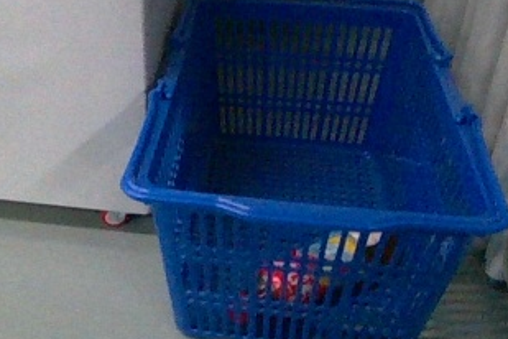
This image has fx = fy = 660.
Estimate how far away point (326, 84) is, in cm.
96.1
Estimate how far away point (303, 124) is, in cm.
100.1
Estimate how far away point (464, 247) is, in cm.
57.1
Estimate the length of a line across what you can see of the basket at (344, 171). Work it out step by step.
True size ≈ 33.1 cm
Opposite edges: (133, 153), (499, 190)
Size in the image = √((499 - 133)² + (190 - 153)²) = 368 px
